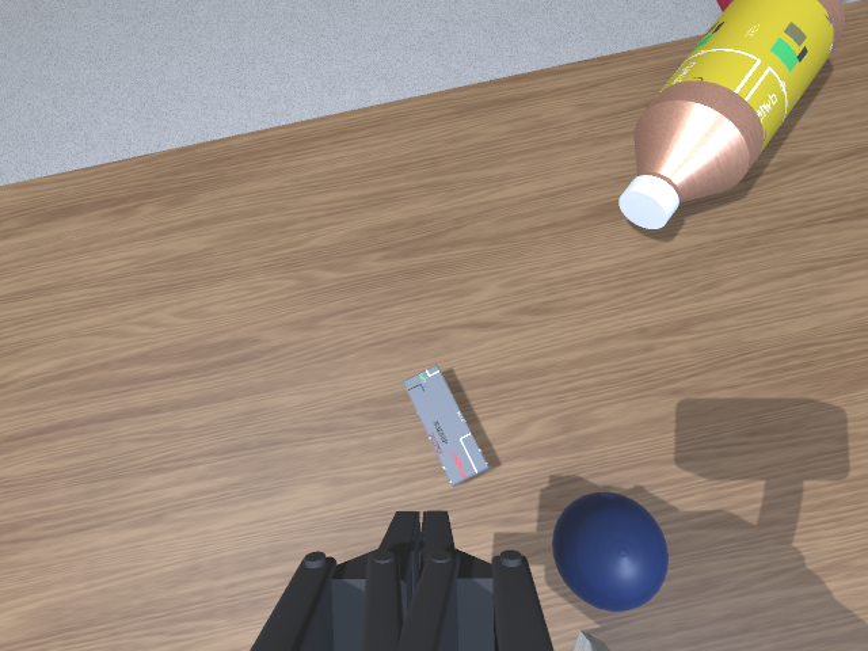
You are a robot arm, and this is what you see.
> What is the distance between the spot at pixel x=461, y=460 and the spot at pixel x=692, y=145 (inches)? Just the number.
8.4
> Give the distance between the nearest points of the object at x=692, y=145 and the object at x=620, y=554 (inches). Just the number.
6.0
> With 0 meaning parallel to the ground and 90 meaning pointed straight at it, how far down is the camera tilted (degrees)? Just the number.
71
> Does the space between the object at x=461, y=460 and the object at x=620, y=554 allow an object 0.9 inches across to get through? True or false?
True.
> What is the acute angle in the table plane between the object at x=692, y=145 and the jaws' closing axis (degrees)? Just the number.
51
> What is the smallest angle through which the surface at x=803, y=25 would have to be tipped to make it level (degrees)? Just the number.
20
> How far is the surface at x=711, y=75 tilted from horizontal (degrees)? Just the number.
21
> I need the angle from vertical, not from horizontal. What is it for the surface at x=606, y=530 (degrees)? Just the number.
66
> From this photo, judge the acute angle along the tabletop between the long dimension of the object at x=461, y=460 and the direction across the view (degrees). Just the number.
64
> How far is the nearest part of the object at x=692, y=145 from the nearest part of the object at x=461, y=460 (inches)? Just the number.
5.7
